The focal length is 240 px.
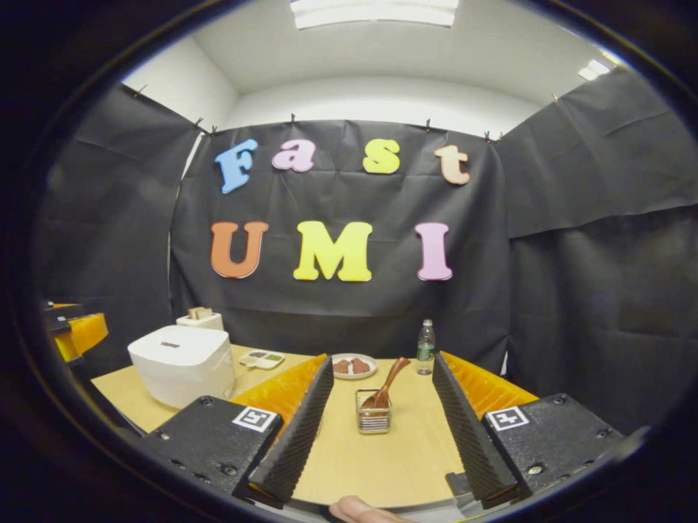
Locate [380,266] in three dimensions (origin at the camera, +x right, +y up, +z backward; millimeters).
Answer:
(142, -28, -1041)

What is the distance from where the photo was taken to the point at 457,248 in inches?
40.02

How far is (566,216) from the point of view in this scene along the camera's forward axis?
0.61 m

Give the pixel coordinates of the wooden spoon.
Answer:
[387, 383]

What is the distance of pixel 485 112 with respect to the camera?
1188mm

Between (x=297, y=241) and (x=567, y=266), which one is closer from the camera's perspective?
(x=567, y=266)

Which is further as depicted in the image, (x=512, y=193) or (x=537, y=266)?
(x=512, y=193)

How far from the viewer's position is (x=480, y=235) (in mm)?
1027

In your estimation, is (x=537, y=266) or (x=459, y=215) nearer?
(x=537, y=266)

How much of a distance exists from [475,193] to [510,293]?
2.039 ft

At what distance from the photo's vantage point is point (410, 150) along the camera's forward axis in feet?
3.70

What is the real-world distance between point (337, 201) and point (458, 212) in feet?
1.97

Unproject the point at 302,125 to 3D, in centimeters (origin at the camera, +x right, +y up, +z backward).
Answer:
(-30.3, 88.3, -110.7)

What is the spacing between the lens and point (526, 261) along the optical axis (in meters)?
0.86

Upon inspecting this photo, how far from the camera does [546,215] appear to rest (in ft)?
2.38

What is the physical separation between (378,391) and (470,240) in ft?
3.00

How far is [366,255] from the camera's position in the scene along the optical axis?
105.4cm

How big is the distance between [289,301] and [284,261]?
20.9 centimetres
